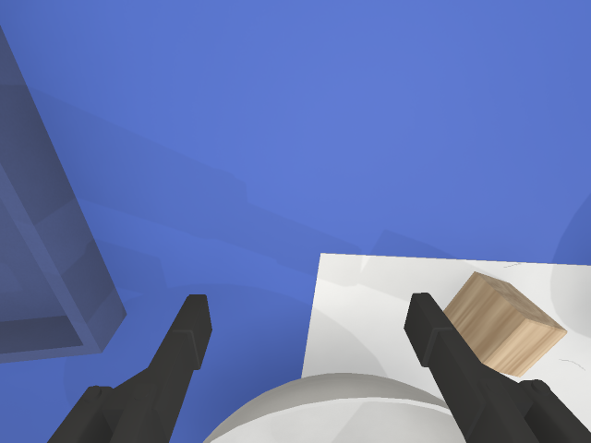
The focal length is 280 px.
Centering the tool tip on the block calls for a sideways translation of 88 millimeters to the right.
In the eye-in-hand camera, the up/down gap between the gripper's aim and the spot at (x=159, y=175) is 64 millimeters up.
The up/down move of the end effector in its own frame that lines it up with the spot at (x=260, y=433) is 121 millimeters down.
Measured along the approach axis, the fingertips are short of the spot at (x=388, y=1) by 19 millimeters.
The planar move that aligns the end effector with the spot at (x=388, y=1) is 26 millimeters to the right and 125 millimeters up.
Projected onto the approach axis, the distance from the fingertips to the spot at (x=159, y=175) comes to 15 millimeters.
The forward offset of the spot at (x=260, y=433) from the gripper's fingertips along the gripper's axis is 9 millimeters.
